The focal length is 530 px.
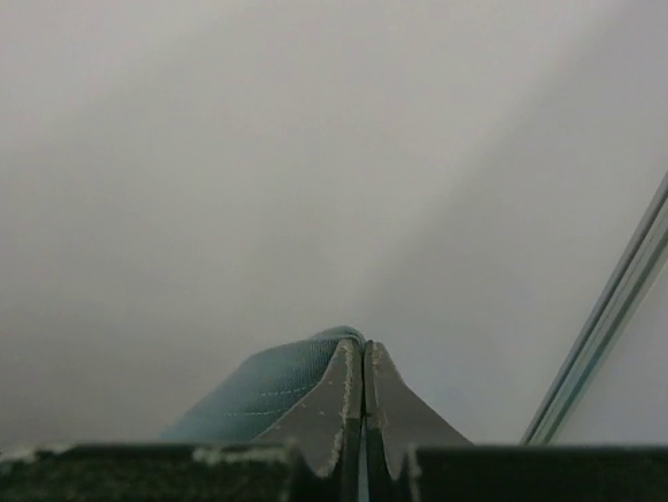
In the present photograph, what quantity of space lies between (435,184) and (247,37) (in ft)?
0.700

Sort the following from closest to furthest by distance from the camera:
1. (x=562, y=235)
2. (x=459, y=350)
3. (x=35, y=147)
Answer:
(x=35, y=147), (x=562, y=235), (x=459, y=350)

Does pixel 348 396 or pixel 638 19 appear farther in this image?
pixel 638 19

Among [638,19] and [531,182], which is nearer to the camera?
[638,19]

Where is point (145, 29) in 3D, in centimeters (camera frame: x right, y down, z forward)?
(-15.0, -17.6, 44.1)

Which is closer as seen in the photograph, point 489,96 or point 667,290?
point 489,96

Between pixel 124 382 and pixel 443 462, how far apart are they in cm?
70.2

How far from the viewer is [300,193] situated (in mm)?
522

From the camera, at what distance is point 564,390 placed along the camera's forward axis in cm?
65.0

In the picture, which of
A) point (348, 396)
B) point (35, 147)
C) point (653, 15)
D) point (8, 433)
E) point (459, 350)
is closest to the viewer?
point (348, 396)

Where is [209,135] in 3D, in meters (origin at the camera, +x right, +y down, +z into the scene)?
(-0.111, -0.103, 0.489)

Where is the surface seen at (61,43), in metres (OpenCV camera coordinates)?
(-0.218, -0.166, 0.447)

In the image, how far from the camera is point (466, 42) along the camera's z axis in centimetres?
44.6

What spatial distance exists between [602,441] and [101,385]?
61.0 centimetres

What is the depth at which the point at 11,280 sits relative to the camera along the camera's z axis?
1.886 feet

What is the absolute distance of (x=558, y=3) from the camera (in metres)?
0.428

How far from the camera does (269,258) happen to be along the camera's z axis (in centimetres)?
56.3

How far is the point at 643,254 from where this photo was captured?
0.535 metres

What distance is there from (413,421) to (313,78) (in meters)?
0.415

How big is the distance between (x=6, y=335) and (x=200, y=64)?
39.9 cm

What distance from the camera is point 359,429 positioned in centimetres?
8.7

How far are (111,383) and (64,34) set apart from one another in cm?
40.8

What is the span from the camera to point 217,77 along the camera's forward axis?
1.515 feet
